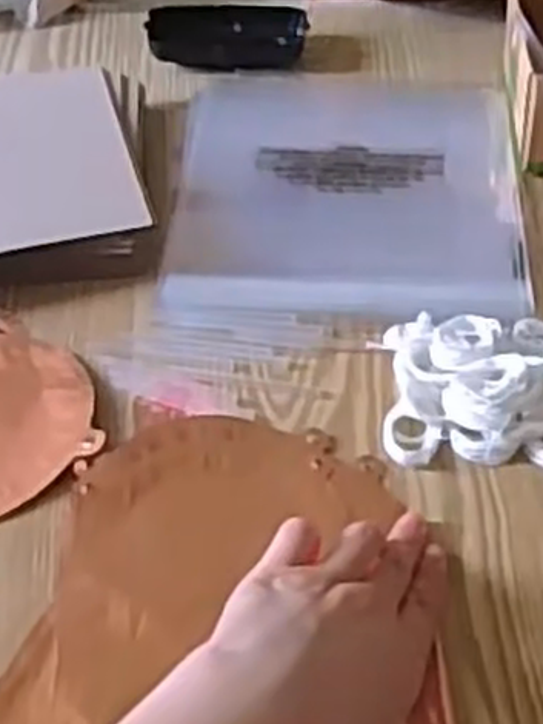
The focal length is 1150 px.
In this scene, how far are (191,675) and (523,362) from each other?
24.9 cm

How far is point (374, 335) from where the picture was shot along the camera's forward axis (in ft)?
2.004

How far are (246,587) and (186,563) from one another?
0.256 ft

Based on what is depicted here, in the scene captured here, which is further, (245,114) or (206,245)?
(245,114)

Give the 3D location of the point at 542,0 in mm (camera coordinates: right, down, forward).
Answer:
(184, -245, 749)

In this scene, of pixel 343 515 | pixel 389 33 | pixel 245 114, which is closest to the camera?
pixel 343 515

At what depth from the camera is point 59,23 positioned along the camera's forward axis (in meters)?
0.848

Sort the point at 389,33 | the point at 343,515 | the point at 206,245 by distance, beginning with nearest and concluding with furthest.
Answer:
the point at 343,515 → the point at 206,245 → the point at 389,33

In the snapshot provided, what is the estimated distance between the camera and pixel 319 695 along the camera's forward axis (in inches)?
15.73

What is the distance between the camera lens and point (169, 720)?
368mm

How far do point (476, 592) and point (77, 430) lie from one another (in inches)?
7.96

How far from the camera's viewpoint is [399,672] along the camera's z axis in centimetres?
45.4

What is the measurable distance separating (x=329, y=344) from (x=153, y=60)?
0.989ft

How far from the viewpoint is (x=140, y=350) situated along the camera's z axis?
24.09 inches

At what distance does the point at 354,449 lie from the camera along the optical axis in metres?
0.561

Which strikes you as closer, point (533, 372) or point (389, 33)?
point (533, 372)

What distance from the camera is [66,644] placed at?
1.633 ft

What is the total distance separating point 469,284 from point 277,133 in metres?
0.181

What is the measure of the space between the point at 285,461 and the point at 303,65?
1.164 ft

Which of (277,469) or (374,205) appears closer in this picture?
(277,469)

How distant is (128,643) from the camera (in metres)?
0.499

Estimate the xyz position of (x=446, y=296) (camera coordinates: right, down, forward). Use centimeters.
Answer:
(9.6, -3.6, 62.6)

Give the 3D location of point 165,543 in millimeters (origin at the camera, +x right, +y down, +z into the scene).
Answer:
(-47, 79, 534)
